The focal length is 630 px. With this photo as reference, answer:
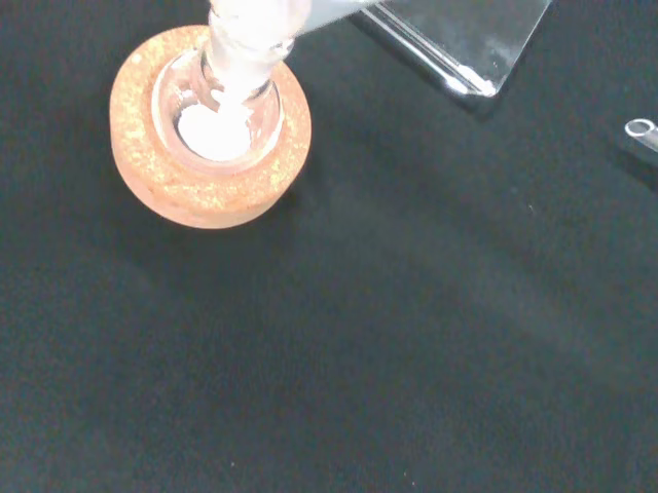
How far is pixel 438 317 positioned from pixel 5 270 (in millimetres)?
183

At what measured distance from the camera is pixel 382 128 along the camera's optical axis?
306 millimetres

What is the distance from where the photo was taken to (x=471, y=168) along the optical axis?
31.9 centimetres

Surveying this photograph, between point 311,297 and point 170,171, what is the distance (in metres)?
0.08

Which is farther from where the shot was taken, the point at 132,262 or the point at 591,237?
the point at 591,237

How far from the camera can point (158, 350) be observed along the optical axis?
25.1 cm

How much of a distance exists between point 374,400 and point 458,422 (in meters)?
0.04

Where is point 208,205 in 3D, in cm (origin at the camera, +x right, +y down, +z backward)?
(-4.8, -1.6, -24.1)

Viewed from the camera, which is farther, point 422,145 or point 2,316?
point 422,145

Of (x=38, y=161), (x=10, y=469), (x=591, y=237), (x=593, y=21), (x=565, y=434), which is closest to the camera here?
(x=10, y=469)

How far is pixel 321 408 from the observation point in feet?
0.88

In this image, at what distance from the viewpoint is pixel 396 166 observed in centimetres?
30.5

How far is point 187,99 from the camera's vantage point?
235mm

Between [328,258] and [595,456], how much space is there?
163 millimetres

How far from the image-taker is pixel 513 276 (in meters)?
0.31

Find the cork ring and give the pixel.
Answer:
(211,195)

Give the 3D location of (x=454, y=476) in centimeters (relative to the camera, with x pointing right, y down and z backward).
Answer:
(5.5, 10.2, -28.1)

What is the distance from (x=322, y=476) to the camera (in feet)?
0.86
